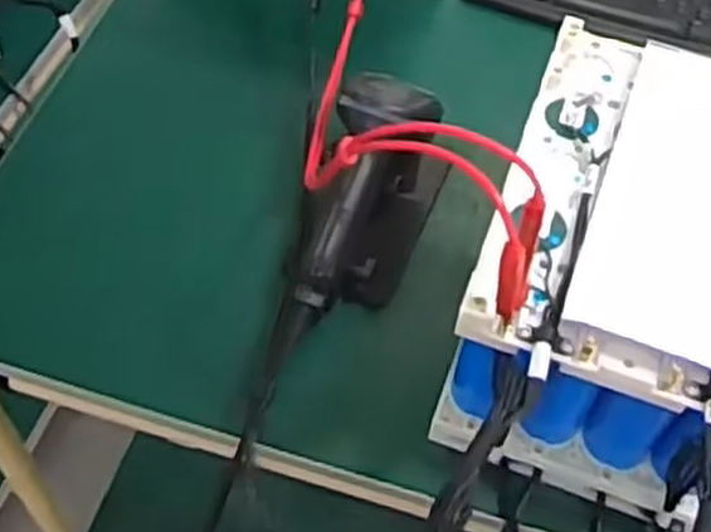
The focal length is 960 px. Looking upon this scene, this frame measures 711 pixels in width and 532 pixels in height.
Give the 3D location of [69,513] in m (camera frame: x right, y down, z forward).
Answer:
(-0.349, 0.301, 1.214)

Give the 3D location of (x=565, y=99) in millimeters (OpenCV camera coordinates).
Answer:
(127, -101, 569)

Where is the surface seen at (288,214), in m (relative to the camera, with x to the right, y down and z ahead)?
(-0.048, -0.038, 0.696)

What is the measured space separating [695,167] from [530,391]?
173 millimetres

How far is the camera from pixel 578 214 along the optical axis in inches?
20.59

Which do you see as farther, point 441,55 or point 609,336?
point 441,55

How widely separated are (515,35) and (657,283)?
1.217ft

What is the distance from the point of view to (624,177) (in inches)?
20.64

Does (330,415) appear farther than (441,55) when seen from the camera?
No

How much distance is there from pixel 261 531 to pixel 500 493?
1.560ft

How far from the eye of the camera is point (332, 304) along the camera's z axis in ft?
2.139

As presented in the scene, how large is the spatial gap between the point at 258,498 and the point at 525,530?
0.493 m

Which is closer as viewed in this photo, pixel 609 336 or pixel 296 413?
pixel 609 336

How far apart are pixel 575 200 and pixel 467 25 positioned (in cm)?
33.3

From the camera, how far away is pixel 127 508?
117.4 centimetres

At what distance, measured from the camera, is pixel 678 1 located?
0.802 m

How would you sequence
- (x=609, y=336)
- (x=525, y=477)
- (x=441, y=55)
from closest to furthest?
1. (x=609, y=336)
2. (x=525, y=477)
3. (x=441, y=55)

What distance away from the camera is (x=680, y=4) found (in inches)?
31.55

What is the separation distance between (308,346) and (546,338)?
0.694 feet

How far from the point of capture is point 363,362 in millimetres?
652

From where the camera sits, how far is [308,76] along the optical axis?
0.706 meters

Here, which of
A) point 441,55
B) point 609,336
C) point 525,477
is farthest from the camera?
point 441,55

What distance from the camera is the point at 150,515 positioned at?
1.169m
